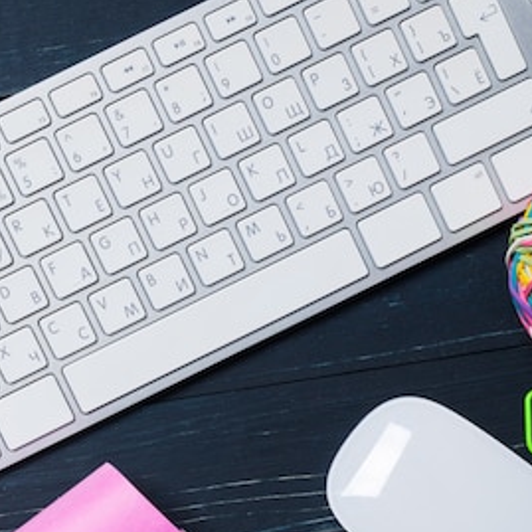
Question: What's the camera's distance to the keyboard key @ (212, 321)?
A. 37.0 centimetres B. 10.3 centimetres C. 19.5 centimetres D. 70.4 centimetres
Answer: D

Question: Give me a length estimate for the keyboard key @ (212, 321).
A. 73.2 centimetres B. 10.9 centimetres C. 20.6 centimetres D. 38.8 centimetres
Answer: B

